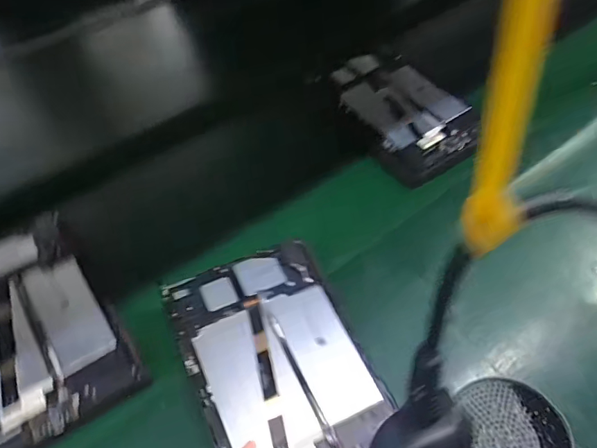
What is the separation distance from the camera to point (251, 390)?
0.41m

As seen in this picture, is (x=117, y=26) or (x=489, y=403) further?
(x=117, y=26)

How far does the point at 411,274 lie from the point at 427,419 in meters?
0.33

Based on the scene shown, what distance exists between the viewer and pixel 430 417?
176 mm

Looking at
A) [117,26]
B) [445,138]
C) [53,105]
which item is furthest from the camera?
[53,105]

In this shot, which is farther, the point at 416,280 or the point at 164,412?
the point at 416,280

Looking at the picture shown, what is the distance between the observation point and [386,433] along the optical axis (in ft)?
0.61

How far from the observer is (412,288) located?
19.41 inches

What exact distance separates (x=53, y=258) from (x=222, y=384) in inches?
9.54

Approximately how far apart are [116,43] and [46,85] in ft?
0.69

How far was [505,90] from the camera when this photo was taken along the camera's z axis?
9.6 centimetres

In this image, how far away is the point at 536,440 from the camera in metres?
0.38

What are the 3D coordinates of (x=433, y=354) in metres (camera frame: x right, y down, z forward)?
(0.047, 0.045, 0.157)

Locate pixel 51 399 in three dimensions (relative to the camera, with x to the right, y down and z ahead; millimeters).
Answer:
(-214, 154, 423)

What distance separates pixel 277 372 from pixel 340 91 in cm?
41.8

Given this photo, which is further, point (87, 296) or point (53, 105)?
point (53, 105)

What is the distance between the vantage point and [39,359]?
449 mm

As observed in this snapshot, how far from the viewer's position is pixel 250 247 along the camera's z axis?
1.743 feet

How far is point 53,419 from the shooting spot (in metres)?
0.41

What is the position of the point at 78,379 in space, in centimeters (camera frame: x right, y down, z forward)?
(-19.6, 14.1, 43.3)

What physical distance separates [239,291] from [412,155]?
0.27 metres

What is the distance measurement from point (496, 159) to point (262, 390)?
35.4 centimetres

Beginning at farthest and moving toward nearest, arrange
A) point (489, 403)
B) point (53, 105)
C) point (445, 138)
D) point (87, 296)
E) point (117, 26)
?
point (53, 105) → point (117, 26) → point (445, 138) → point (87, 296) → point (489, 403)
